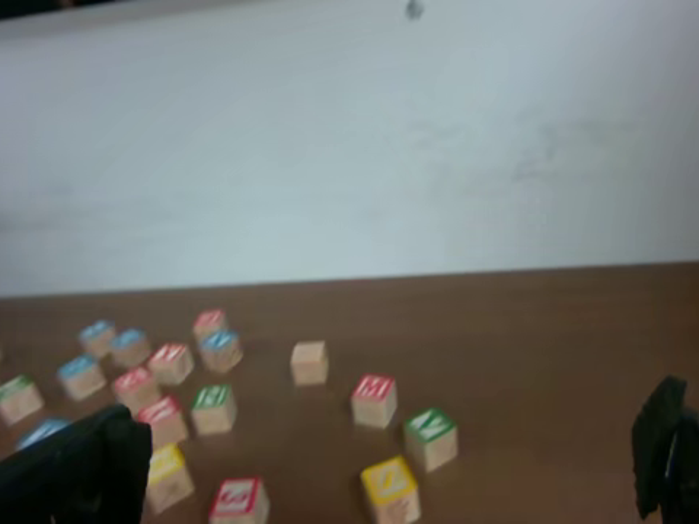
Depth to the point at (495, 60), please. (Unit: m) roughly 0.53 meters
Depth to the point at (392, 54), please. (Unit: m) roughly 0.55 meters
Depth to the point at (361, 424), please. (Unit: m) roughly 0.42 meters
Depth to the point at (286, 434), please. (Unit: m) roughly 0.42 meters
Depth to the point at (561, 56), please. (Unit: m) roughly 0.52 meters
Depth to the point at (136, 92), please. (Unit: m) roughly 0.62 meters
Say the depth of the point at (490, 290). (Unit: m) roughly 0.60 meters
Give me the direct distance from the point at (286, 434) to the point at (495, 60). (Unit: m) roughly 0.46 meters
